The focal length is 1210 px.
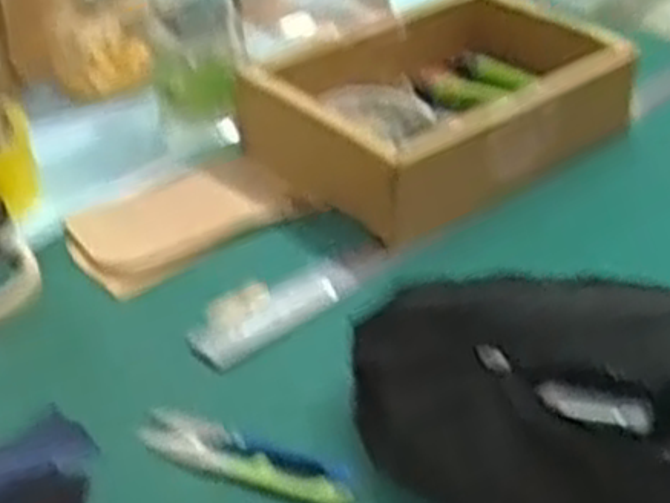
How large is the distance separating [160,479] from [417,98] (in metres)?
0.398

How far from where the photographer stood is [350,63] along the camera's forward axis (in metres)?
0.886

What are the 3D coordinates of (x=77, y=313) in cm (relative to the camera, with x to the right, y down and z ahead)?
(-15.2, 3.7, 71.6)

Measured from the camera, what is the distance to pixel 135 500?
0.594m

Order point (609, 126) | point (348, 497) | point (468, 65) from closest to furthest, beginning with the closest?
point (348, 497)
point (609, 126)
point (468, 65)

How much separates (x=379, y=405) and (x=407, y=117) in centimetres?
34.4

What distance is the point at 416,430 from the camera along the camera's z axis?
58.3 centimetres

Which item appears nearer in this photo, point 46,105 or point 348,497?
point 348,497

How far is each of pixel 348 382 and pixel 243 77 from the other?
27.7 centimetres

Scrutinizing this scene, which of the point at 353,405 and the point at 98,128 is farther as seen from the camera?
the point at 98,128

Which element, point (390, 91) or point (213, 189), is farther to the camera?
point (390, 91)

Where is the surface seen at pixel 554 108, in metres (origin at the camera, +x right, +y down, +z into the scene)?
(0.143, -0.094, 0.785)

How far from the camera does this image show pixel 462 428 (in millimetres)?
572

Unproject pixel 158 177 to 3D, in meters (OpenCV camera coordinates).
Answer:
(-0.125, -0.053, 0.861)

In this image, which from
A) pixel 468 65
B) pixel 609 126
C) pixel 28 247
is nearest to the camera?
pixel 28 247

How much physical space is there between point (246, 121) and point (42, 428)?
0.316 m

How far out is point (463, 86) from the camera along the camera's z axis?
89.8 centimetres

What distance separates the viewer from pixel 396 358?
0.602 meters

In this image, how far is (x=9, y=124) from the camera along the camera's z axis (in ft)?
2.661

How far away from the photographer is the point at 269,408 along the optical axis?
64.2cm

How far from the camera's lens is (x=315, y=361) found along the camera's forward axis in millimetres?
665

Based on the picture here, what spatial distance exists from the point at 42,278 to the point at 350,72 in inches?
11.07

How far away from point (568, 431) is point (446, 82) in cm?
42.0
